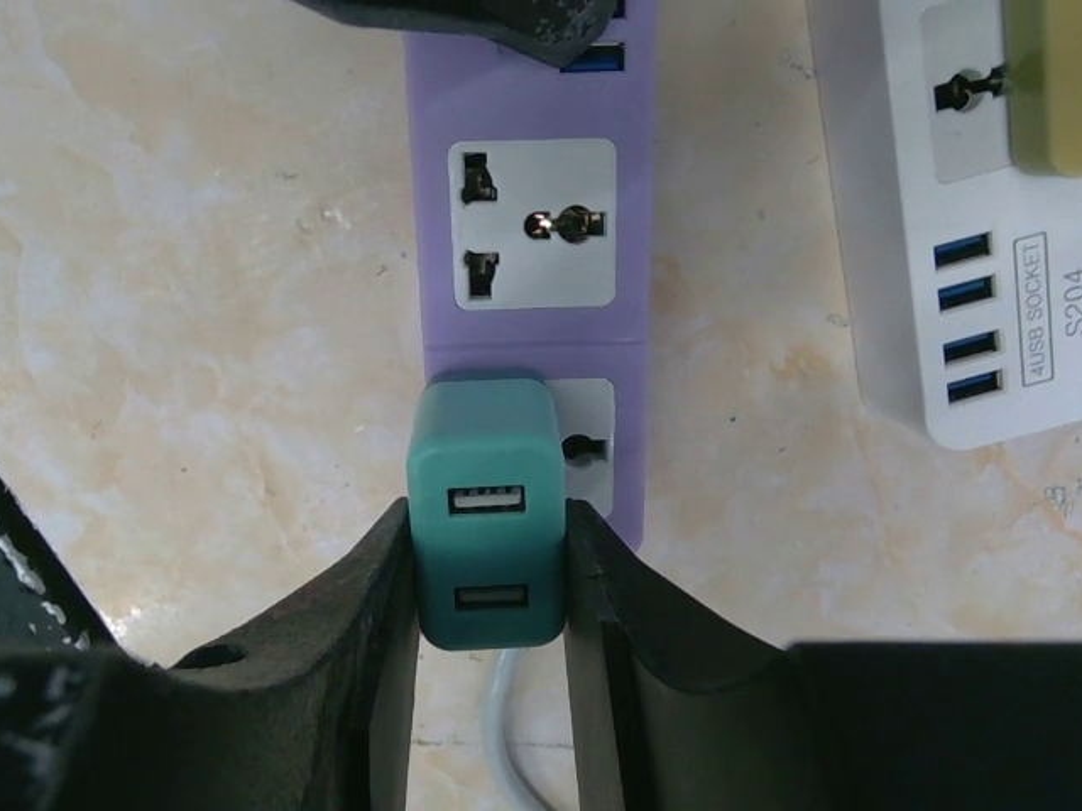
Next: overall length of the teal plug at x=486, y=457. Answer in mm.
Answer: 48 millimetres
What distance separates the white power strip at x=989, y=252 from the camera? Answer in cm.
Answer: 15.3 centimetres
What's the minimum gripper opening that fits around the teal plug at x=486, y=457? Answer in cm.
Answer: 2.6 centimetres
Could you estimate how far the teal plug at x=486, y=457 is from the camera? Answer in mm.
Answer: 118 millimetres
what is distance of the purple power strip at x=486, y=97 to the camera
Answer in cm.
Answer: 14.0 centimetres
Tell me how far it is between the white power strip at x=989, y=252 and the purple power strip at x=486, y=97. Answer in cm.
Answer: 11.0 centimetres
